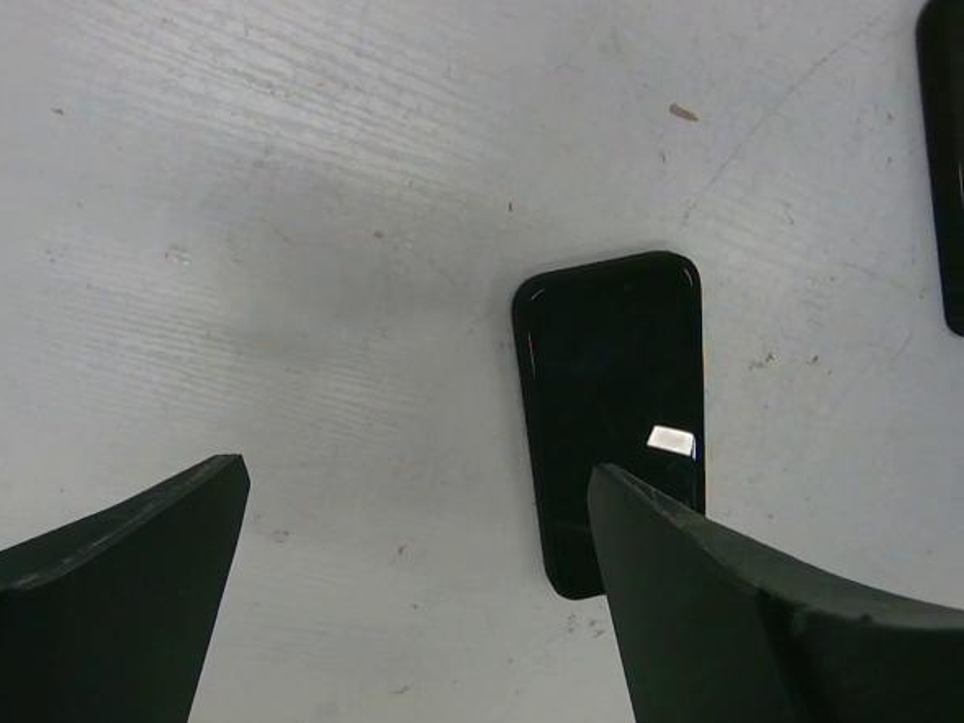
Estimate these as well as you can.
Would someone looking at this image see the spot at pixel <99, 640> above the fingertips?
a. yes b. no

b

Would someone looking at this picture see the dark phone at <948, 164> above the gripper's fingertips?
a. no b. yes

b

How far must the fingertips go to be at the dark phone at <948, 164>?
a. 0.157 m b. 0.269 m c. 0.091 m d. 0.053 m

b

